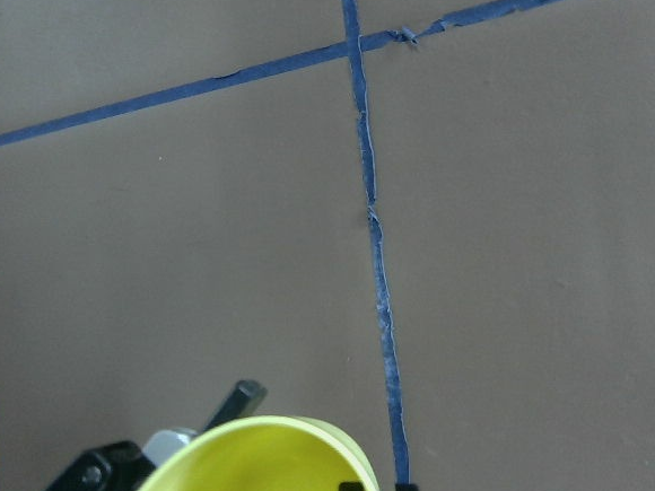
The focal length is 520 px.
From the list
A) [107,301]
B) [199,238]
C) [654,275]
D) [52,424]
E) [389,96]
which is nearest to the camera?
[654,275]

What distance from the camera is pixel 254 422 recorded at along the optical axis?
0.191 meters

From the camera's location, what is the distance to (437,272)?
0.328 metres

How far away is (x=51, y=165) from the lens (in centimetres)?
44.8

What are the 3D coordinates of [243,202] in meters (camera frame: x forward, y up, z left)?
(0.379, 0.031, 0.061)

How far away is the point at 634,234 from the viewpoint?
0.939ft

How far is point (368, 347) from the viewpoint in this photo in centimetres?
34.9

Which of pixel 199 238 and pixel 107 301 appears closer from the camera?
pixel 199 238

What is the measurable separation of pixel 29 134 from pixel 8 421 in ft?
0.865

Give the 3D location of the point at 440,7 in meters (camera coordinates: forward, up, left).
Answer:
(0.318, 0.147, -0.070)

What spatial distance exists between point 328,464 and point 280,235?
0.614ft

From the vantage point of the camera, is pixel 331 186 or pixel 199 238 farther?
pixel 199 238

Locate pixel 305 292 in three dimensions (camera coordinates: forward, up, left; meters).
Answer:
(0.364, -0.033, 0.015)

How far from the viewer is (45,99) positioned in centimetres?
44.7

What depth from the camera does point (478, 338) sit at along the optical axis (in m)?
0.321

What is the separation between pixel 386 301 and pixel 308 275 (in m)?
0.058

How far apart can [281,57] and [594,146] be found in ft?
0.685

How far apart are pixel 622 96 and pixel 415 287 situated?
16.0 centimetres

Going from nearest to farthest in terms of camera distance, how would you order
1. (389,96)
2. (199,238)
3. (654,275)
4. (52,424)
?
(654,275) → (389,96) → (199,238) → (52,424)

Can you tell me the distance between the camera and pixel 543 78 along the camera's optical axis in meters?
0.298

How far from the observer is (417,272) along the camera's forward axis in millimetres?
333

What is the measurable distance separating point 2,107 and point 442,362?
1.431ft

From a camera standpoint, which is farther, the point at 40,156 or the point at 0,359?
the point at 0,359
